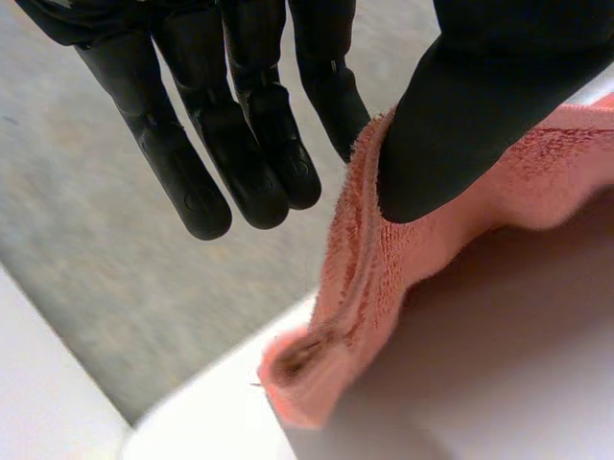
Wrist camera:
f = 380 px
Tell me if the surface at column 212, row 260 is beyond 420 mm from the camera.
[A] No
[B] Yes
B
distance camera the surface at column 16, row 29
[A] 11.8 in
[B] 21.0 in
B
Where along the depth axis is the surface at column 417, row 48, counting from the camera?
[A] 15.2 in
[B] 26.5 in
B
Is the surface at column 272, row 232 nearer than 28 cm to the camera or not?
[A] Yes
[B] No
B
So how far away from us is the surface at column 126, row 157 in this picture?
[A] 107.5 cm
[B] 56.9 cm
B
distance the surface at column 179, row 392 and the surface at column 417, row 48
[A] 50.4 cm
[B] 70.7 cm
B
